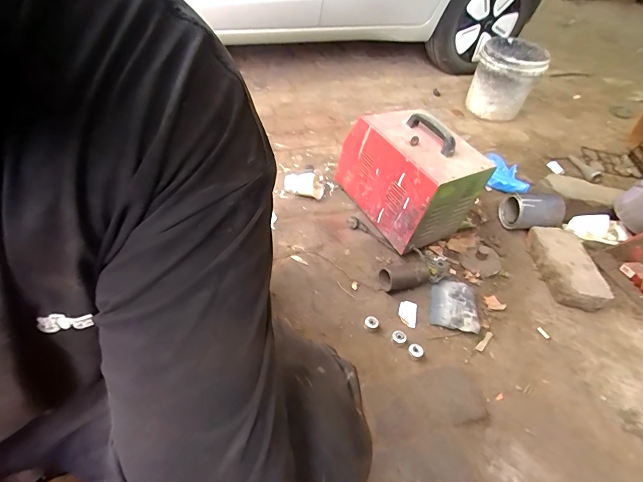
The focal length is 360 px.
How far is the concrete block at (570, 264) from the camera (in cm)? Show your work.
Edge pixels: (537, 226), (593, 312)
Real span ~ 26.6 cm
Span in the image = sqrt((593 - 537)**2 + (312 - 226)**2) = 103 px
Depth = focal length * real span / span in the image = 360 * 26.6 / 103 = 93.0 cm
